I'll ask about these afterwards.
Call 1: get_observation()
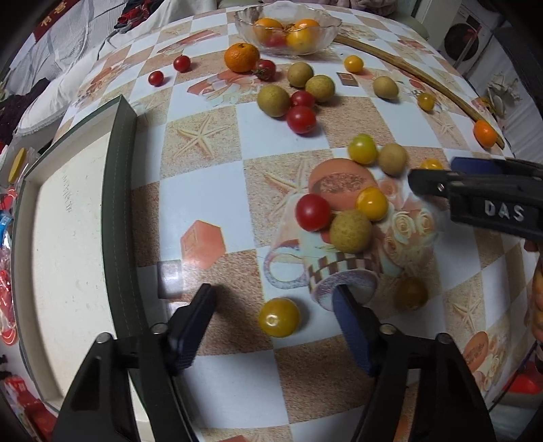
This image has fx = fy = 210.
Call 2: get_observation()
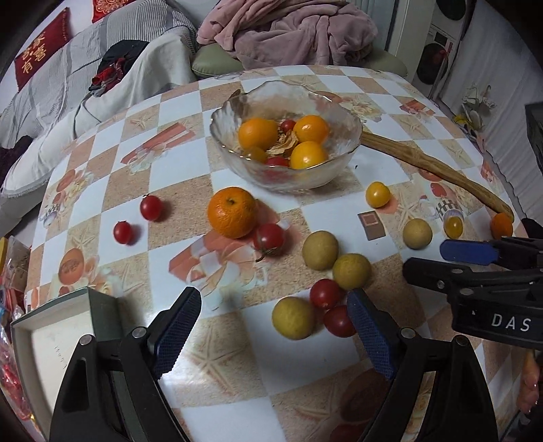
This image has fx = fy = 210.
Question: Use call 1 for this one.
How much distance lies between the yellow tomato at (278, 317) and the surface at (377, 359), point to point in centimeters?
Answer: 5.5

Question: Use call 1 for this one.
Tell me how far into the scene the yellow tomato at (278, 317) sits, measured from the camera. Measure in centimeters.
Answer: 10.1

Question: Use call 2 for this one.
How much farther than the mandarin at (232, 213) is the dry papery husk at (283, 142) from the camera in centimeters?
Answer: 3.6

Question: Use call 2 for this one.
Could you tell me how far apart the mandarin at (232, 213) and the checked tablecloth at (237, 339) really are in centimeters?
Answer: 8.5

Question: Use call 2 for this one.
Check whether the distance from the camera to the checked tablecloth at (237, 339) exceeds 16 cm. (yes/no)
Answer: No.

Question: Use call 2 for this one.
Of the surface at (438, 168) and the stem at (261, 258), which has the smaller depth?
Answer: stem at (261, 258)

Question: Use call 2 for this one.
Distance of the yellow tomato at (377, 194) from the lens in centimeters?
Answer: 15.8

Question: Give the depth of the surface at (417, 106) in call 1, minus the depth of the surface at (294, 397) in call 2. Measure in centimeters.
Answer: 5.8

